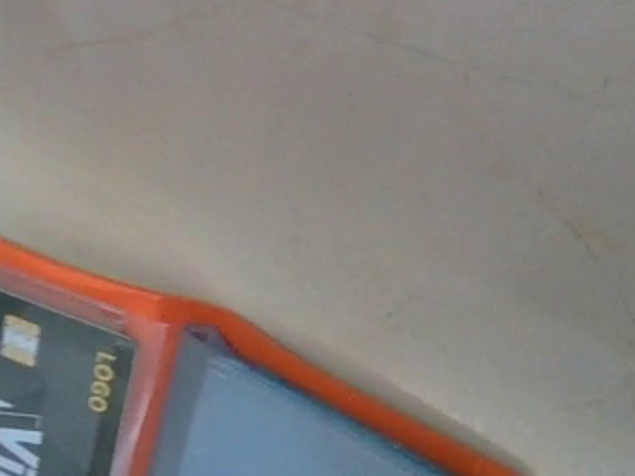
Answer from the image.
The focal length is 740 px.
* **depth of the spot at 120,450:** 157 mm
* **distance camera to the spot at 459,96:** 124 mm
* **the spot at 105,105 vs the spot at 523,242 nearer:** the spot at 523,242
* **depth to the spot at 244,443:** 149 mm
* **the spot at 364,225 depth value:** 136 mm
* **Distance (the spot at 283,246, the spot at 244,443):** 42 mm
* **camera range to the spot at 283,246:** 144 mm
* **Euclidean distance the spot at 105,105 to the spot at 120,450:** 76 mm
